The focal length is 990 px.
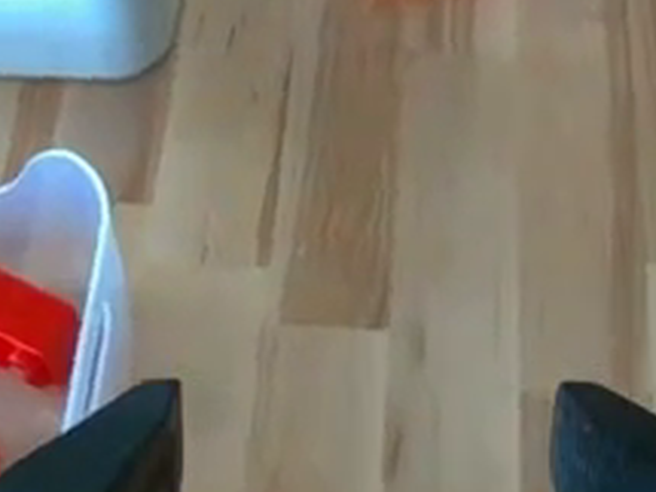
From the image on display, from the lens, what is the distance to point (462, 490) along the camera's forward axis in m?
0.31

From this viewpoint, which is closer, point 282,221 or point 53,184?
point 53,184

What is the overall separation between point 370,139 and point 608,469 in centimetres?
28.4

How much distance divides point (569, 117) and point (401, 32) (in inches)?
2.89

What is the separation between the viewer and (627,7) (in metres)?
0.39

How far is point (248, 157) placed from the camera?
36.8 cm

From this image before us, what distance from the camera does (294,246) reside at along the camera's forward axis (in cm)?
35.2

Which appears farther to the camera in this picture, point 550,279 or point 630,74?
point 630,74

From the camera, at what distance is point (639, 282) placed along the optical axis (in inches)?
13.42

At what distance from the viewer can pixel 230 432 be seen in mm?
323

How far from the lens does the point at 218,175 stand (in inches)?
14.39

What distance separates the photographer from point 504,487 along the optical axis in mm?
312

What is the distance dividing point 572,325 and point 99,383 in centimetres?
15.7

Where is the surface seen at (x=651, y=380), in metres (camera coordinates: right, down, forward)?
(0.105, 0.044, 0.325)

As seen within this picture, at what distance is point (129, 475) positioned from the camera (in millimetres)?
79

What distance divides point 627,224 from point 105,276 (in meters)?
0.18

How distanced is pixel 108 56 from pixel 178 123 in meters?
0.04

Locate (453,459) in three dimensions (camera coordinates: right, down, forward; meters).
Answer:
(0.039, 0.068, 0.317)

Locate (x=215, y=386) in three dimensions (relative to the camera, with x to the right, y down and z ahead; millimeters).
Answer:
(-38, 47, 330)

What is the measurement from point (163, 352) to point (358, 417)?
7.0 centimetres
